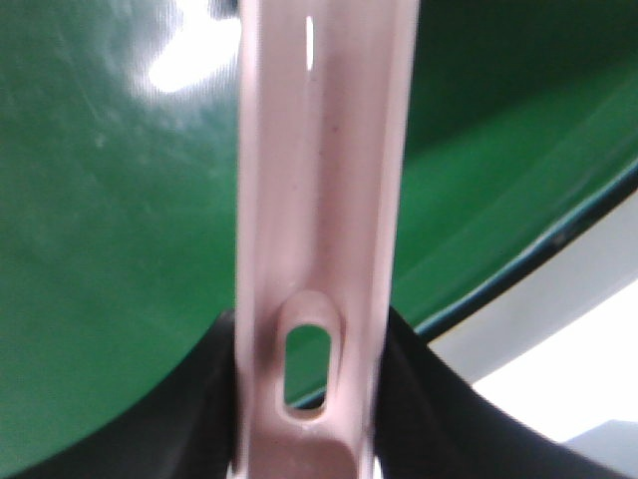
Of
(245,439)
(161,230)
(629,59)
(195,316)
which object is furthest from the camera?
(195,316)

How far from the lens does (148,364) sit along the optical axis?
0.884 ft

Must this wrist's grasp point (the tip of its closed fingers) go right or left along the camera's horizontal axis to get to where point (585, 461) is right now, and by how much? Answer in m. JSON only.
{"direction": "right", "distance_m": 0.034}

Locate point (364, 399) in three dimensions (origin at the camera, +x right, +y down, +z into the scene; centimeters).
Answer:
(0.9, 2.9, 7.8)

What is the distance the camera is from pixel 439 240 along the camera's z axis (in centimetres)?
21.1

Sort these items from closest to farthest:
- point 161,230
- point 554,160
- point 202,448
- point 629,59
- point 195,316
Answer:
point 202,448 < point 629,59 < point 554,160 < point 161,230 < point 195,316

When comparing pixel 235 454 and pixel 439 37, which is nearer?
pixel 235 454

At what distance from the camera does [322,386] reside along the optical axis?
234 millimetres

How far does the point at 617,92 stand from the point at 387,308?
12.8cm

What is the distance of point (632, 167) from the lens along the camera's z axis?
0.600ft

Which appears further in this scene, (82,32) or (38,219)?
(38,219)

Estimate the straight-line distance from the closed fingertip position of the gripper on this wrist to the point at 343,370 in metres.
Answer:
0.035

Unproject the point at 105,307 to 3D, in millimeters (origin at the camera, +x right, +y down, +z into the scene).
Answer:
(-100, 45, 247)

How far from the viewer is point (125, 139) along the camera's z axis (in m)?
0.191

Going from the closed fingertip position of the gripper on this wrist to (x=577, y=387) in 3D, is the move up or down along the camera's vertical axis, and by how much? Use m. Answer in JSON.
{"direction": "down", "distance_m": 0.036}

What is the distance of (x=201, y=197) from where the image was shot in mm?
205

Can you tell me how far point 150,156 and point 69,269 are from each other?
0.079 meters

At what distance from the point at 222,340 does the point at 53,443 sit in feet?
0.971

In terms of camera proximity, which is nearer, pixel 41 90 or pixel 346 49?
pixel 346 49

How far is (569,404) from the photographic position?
0.201 metres

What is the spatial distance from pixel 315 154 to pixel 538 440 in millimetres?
65

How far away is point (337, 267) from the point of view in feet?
0.351

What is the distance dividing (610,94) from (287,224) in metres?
0.133

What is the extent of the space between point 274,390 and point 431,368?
0.028m

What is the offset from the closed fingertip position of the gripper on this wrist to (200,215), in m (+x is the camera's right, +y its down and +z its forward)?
(-0.045, -0.031, 0.090)

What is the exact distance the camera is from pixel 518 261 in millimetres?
211

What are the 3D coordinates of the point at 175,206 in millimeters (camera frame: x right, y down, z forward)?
(-55, -5, 208)
